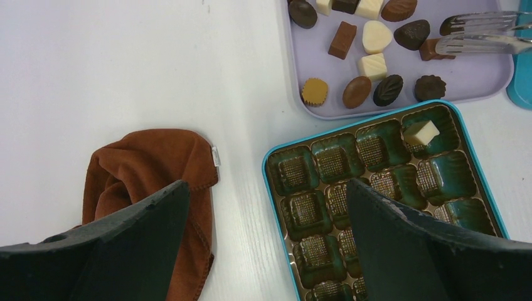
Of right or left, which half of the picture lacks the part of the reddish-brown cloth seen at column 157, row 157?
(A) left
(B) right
B
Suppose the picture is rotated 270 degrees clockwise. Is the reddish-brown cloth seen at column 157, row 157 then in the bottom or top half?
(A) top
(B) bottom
B
